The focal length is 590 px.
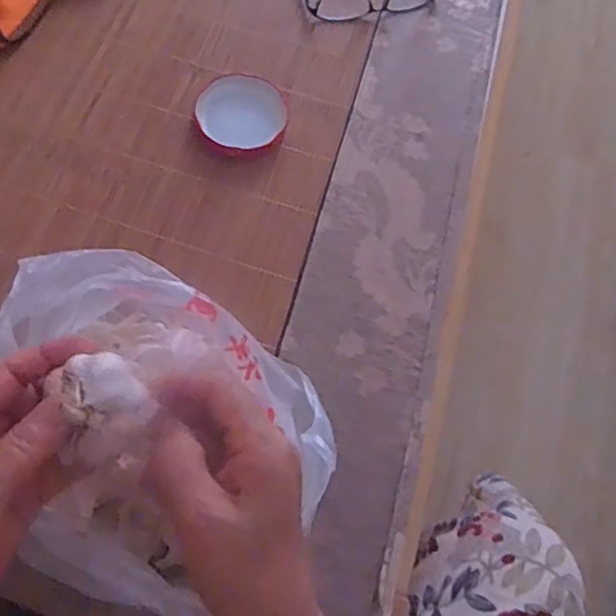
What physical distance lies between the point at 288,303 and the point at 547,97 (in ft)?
3.475

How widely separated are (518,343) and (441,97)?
1.813 feet

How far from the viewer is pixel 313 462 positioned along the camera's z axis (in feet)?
1.225

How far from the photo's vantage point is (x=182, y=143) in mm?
500

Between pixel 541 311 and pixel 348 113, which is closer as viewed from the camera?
pixel 348 113

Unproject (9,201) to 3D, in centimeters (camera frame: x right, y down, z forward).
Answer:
(-25.3, -9.0, 46.1)

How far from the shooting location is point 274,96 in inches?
20.45

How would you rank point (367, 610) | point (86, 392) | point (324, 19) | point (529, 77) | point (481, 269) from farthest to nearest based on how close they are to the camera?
point (529, 77)
point (481, 269)
point (324, 19)
point (367, 610)
point (86, 392)

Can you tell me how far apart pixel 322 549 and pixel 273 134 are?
32.6 centimetres

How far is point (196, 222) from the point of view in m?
0.482

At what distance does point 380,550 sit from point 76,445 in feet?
0.729

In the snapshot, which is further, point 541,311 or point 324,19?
point 541,311

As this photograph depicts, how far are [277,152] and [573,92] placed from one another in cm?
100.7

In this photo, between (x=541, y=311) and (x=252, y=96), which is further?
(x=541, y=311)

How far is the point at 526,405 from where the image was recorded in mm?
992

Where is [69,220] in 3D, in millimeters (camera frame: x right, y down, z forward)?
(-200, -73, 464)

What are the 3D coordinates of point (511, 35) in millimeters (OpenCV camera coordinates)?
(454, -626, 1355)

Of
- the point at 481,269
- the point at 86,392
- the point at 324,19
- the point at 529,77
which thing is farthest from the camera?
the point at 529,77

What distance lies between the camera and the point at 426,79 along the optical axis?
1.863 feet

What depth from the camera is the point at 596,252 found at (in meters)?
1.095

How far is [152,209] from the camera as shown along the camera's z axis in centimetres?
47.9

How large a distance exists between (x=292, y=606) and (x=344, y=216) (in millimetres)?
305

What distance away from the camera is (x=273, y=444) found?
292mm
